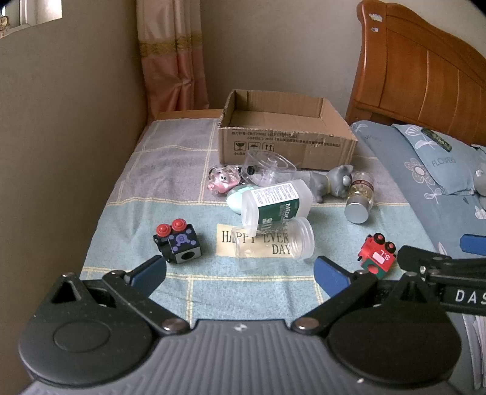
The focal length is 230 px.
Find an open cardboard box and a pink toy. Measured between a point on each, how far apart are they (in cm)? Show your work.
Open cardboard box: at (285, 133), depth ≈ 35.8 cm
Pink toy: at (223, 179), depth ≈ 34.3 cm
Difference in the image plane ≈ 12.7 cm
Depth difference = 35.8 - 34.3 = 1.5 cm
Total distance = sqrt(difference in the image plane^2 + depth difference^2) = sqrt(12.7^2 + 1.5^2) = 12.8 cm
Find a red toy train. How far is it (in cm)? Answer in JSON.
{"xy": [378, 255], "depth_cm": 25.0}
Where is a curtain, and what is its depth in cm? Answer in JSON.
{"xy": [169, 61], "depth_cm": 64.7}
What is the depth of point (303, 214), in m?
0.292
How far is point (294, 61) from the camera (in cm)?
89.6
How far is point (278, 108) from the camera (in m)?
0.560
